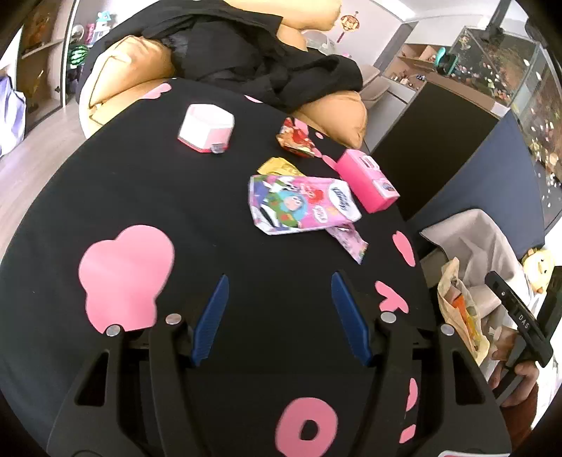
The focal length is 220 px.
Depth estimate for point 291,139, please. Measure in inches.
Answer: 12.3 in
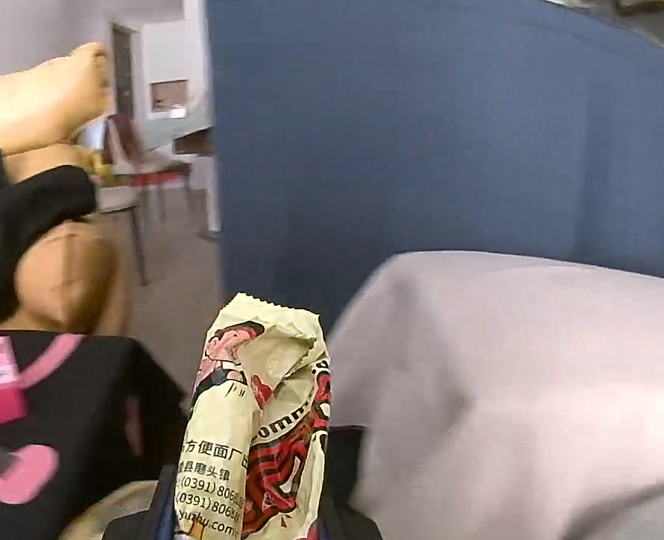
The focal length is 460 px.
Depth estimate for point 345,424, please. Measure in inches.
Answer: 18.0 in
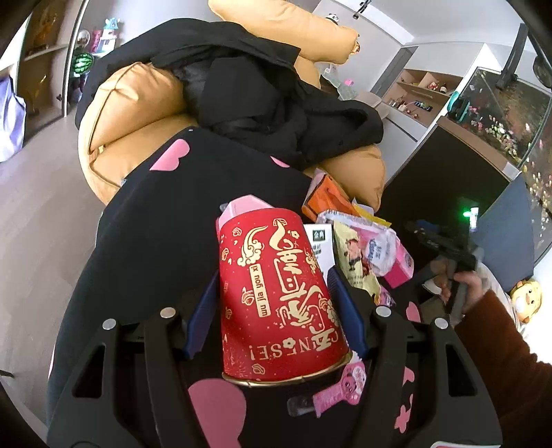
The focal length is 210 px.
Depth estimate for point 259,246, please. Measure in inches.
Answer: 4.1 in
